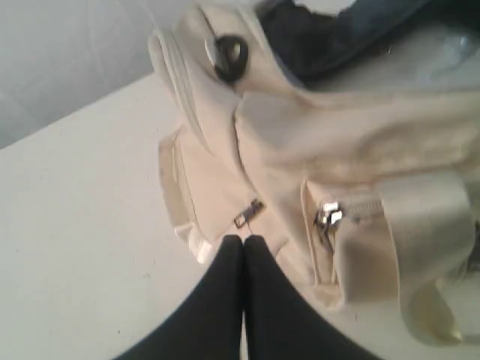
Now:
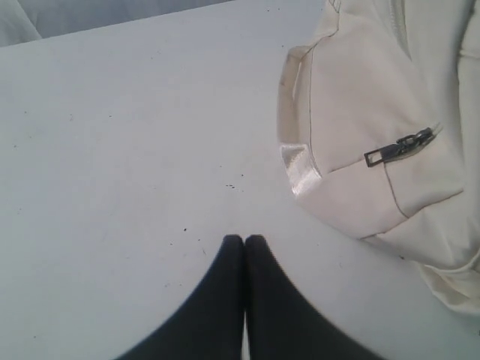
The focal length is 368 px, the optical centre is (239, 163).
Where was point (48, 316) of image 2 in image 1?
out of view
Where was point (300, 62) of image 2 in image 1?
[172, 149]
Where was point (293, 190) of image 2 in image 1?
[198, 260]
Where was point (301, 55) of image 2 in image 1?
[171, 143]
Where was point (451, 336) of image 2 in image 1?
hidden
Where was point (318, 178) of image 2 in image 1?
[210, 246]
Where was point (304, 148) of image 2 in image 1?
[192, 225]
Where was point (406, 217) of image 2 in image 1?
hidden
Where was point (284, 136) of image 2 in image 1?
[175, 218]
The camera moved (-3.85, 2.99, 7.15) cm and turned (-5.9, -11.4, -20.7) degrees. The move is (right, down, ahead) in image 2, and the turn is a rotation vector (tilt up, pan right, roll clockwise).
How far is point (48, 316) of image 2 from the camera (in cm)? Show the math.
In image 1: out of view, so can't triangulate
Estimated depth: about 27.2 cm
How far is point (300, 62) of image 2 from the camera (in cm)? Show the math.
In image 1: (172, 149)
Lens distortion: small
Corrected for the turn = (172, 149) rotated by (5.9, 11.4, 20.7) degrees = (260, 102)
Parallax in x = 260 - 300 = -40 px
Pixels from centre = 260 - 239 = 21 px
Depth = (focal length * move right - pixels from centre * move ahead) / parallax = (368 * (-3.85) - 21 * 7.15) / (-40) = (-1416.8 - 150.15) / (-40) = -1566.95 / (-40) = 39.2 cm
